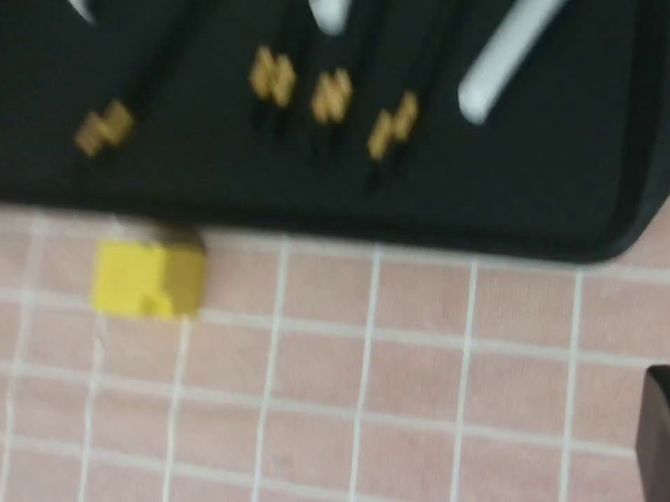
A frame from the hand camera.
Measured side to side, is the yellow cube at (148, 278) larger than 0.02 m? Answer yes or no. yes
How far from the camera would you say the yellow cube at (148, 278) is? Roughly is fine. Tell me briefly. The z-distance from the camera to the yellow cube at (148, 278) is 0.30 m.
